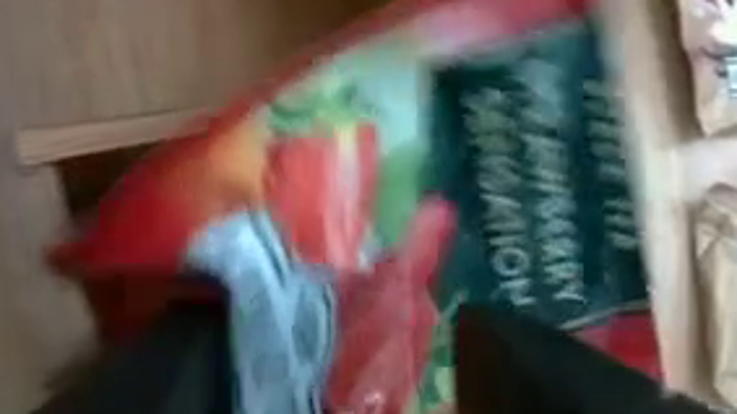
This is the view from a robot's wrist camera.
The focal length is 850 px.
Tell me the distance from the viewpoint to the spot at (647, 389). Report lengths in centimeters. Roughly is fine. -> approx. 8 cm
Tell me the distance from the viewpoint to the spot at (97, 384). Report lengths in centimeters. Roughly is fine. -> approx. 7 cm
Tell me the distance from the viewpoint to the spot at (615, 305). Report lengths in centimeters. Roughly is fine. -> approx. 10 cm
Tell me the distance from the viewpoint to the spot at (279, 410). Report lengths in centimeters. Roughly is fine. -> approx. 9 cm
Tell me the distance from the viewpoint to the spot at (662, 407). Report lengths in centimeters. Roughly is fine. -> approx. 8 cm
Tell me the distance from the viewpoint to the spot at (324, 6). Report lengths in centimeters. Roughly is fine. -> approx. 17 cm
